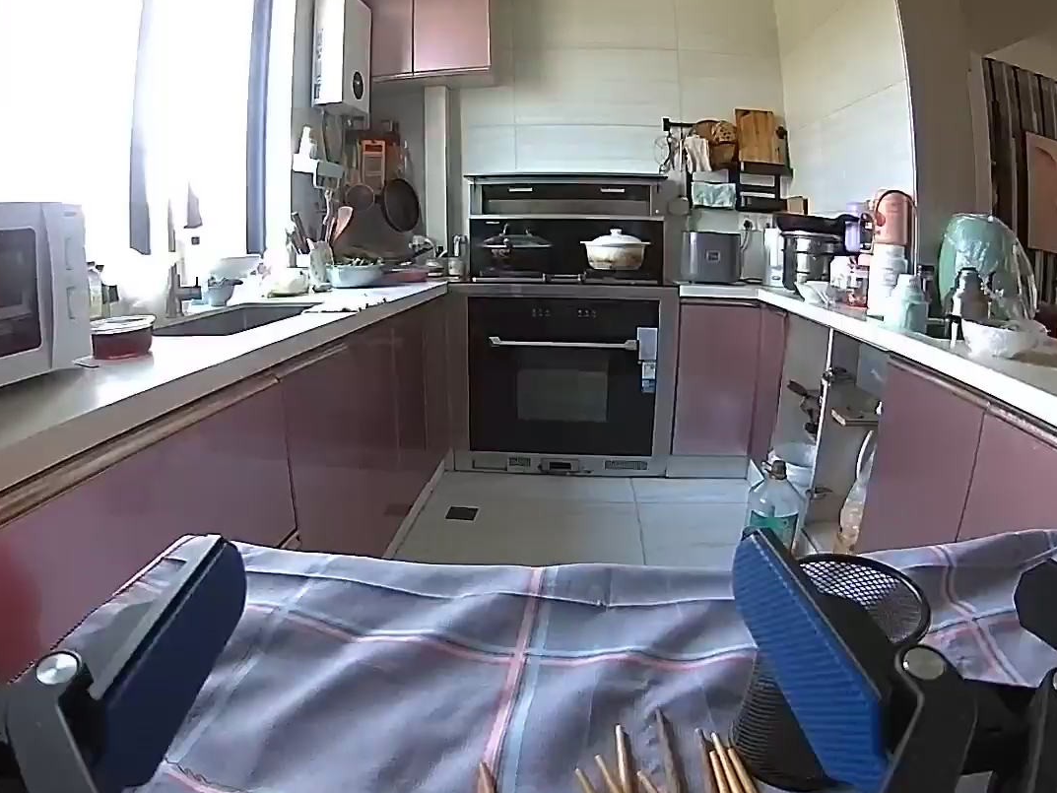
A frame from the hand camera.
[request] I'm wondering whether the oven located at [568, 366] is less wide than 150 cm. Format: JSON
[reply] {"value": true}
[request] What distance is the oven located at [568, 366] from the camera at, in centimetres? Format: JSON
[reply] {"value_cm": 238.7}
